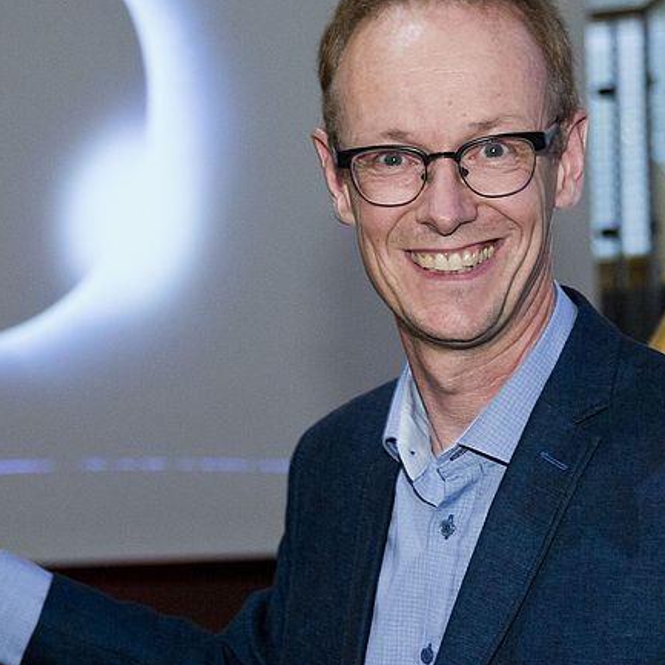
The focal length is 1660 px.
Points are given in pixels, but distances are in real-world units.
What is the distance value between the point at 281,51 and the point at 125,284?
2.22 feet

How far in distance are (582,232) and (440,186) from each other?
2.30 meters

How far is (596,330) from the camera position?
151 centimetres

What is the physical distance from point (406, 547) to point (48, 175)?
274 centimetres

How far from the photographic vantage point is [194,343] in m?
4.00

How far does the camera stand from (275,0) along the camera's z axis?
13.1ft

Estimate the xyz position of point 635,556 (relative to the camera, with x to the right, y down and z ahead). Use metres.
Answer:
(0.24, 0.18, 1.33)

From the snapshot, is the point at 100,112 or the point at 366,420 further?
the point at 100,112

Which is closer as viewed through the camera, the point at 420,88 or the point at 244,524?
the point at 420,88

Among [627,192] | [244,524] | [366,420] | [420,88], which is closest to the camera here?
[420,88]

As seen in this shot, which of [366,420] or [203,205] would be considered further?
[203,205]

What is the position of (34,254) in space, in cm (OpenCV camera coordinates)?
(-73, -19, 406)

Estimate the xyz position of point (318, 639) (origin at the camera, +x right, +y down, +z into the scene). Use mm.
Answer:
(-13, 291, 1560)

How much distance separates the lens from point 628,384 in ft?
4.75

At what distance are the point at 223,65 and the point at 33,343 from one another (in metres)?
0.82

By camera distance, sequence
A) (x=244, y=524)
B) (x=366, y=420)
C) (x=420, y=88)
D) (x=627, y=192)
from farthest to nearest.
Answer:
(x=627, y=192) > (x=244, y=524) > (x=366, y=420) > (x=420, y=88)

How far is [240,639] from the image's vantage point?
1736 mm

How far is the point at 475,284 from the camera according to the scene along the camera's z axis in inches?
57.2

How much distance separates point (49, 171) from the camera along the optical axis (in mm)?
4092

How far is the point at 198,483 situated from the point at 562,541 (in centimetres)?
265

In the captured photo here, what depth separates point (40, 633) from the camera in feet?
5.58

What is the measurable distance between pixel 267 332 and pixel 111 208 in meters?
0.50

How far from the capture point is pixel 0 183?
4.09 metres
